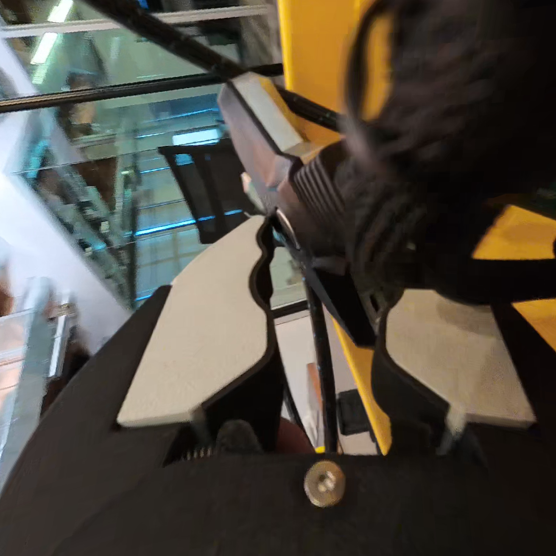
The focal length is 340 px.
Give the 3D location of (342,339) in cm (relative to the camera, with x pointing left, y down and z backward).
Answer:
(-3.0, 2.6, -14.9)

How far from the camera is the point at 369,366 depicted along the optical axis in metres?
0.139

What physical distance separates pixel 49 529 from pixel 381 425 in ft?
0.329

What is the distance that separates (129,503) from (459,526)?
0.147 ft

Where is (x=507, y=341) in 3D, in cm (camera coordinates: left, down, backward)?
(-5.1, 1.4, -7.0)

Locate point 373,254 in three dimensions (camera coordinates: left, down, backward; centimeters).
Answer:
(-2.0, -0.5, -6.7)

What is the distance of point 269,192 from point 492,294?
69 millimetres

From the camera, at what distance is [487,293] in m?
0.068

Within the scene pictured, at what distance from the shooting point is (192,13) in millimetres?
3200

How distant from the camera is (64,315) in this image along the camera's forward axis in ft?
12.759

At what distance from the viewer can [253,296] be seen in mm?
91

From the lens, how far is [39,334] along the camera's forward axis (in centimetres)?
350.4

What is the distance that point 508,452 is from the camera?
5.4 cm

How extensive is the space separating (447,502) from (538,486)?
0.016 metres

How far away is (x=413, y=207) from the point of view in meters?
0.055

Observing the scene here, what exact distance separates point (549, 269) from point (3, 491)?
0.107 m

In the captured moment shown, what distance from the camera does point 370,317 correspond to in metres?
0.104
